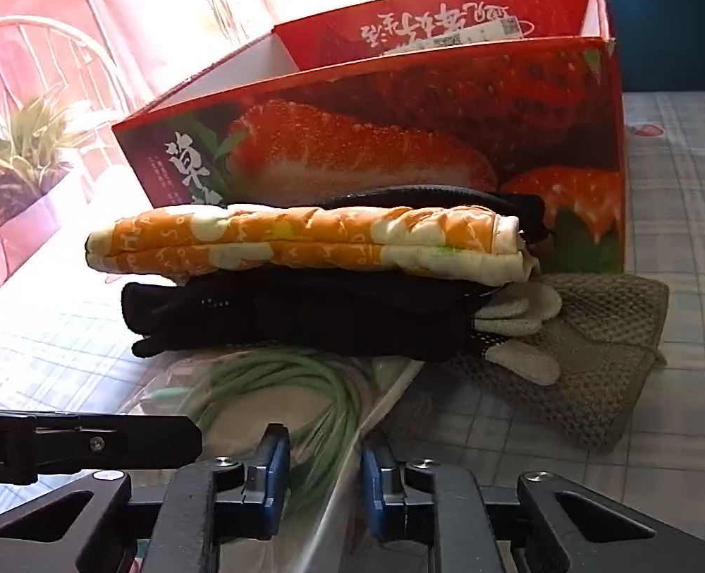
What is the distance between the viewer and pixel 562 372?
0.625 feet

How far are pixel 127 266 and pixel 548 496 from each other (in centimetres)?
15.9

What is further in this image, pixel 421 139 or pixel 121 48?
pixel 121 48

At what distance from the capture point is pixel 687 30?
1.288 feet

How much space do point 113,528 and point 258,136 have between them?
236 millimetres

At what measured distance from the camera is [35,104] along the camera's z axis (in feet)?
1.870

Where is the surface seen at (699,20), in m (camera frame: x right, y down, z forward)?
(0.336, -0.260, 0.378)

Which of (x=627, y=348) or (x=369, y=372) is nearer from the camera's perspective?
(x=369, y=372)

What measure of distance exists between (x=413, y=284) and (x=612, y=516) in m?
0.087

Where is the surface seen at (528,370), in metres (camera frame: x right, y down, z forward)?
(0.065, 0.030, 0.184)

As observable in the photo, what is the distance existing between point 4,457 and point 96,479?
0.218ft

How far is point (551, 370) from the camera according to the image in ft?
0.608

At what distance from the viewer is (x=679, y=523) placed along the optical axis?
0.147 m

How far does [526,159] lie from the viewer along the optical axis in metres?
0.221

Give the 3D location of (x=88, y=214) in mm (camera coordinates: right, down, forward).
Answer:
(-339, -97, 617)

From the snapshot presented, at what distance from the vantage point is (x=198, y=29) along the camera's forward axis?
2.671 ft

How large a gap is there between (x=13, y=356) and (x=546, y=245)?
0.424 metres

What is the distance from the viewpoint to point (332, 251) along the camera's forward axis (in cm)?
14.9

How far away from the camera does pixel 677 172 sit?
12.15 inches

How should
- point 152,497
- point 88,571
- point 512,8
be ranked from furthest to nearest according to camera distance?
point 512,8, point 152,497, point 88,571

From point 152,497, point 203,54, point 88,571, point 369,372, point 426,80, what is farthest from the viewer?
point 203,54

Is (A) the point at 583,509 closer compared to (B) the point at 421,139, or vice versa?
(A) the point at 583,509

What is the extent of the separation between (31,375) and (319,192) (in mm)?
270
